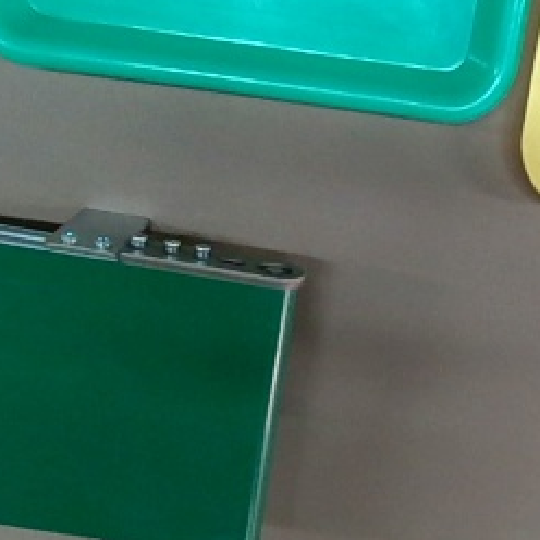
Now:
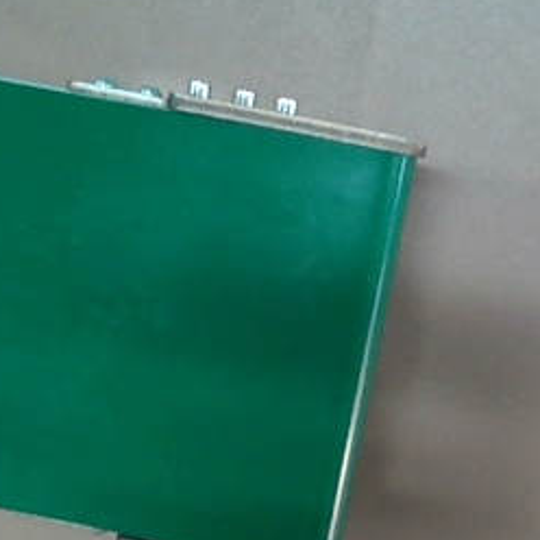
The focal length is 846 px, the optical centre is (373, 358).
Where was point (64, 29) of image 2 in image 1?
[28, 163]
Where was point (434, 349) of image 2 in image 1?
[323, 386]
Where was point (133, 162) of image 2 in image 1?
[95, 295]
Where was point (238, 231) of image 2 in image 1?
[173, 339]
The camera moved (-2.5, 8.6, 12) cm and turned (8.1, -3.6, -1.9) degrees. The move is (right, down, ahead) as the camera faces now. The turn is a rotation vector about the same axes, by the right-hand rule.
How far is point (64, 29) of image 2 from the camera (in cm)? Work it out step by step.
Same point in image 1: (28, 163)
Lens distortion: small
Corrected for the turn = (28, 163) rotated by (-8.1, 3.6, 1.9) degrees = (100, 279)
Shift in y = 279 - 29 = 250 px
Pixels from centre = 279 - 358 = -79 px
Depth = (focal length * move down - pixels from centre * move ahead) / shift = (846 * 8.6 - (-79) * 12) / 250 = (7275.6 - (-948)) / 250 = 8223.6 / 250 = 32.9 cm
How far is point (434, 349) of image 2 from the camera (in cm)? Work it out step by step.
Same point in image 1: (323, 386)
Lens distortion: small
Corrected for the turn = (323, 386) rotated by (-8.1, 3.6, 1.9) degrees = (373, 506)
Shift in y = 506 - 349 = 157 px
Pixels from centre = 506 - 358 = 148 px
Depth = (focal length * move down - pixels from centre * move ahead) / shift = (846 * 8.6 - 148 * 12) / 157 = (7275.6 - 1776) / 157 = 5499.6 / 157 = 35.0 cm
